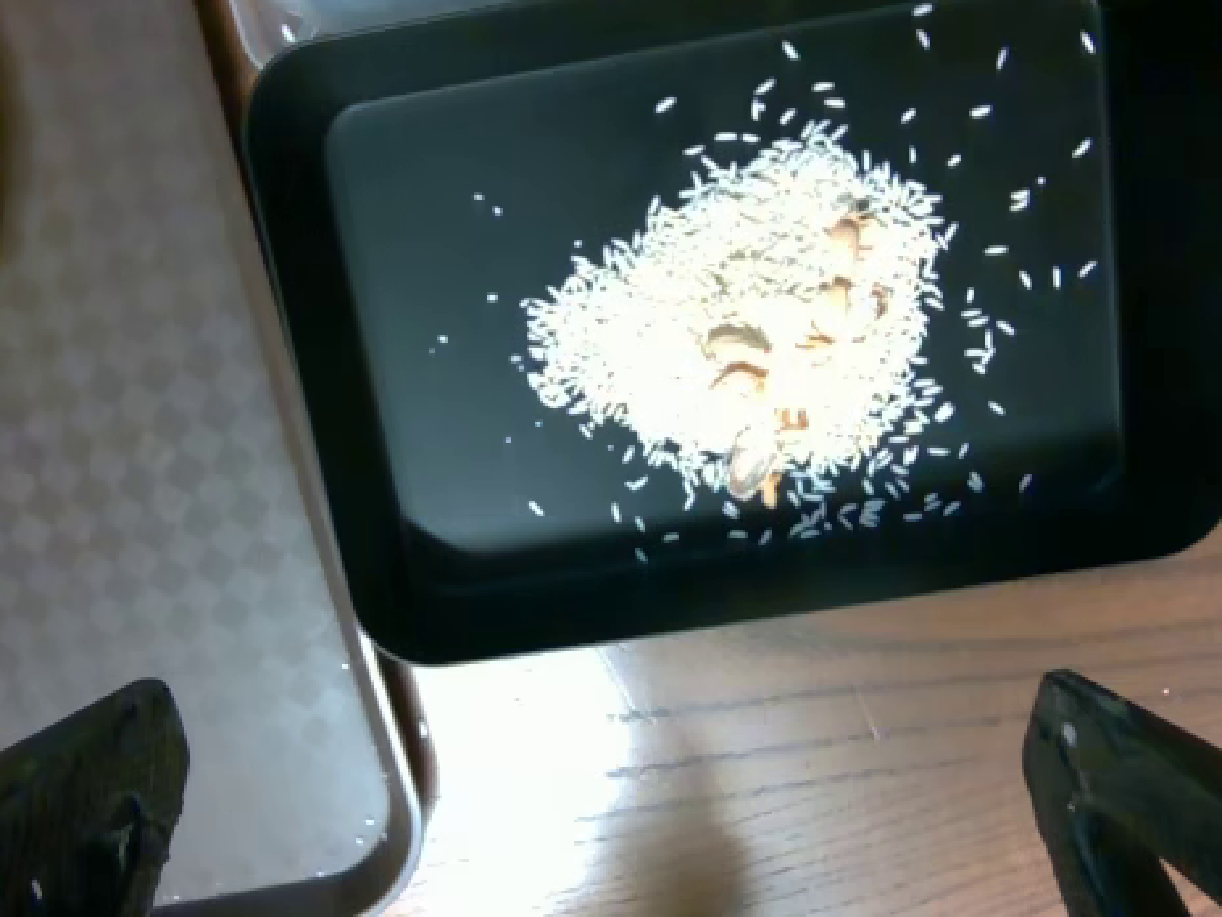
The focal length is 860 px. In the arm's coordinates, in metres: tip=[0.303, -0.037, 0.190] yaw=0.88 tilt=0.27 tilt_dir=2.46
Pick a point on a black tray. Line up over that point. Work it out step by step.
Black tray: at (417, 117)
Spot straight below the gripper: (592, 447)
Error right in the image ≈ -0.057 m
Error up in the image ≈ 0.108 m
Image right, in the arm's axes = (cos(yaw), sin(yaw)) = (cos(0.88), sin(0.88)) = (0.637, 0.771)
Image up, in the arm's axes = (-sin(yaw), cos(yaw)) = (-0.771, 0.637)
Move = error right · image right + error up · image up = -0.057 · (0.637, 0.771) + 0.108 · (-0.771, 0.637) = (-0.120, 0.025) m
New position = tip + move = (0.303, -0.037) + (-0.120, 0.025) = (0.183, -0.012) m
Distance to move = √((-0.120)² + 0.025²) = 0.123 m
Lined up to begin with (within 0.02 m)? 0.123 ≥ 0.02, so no
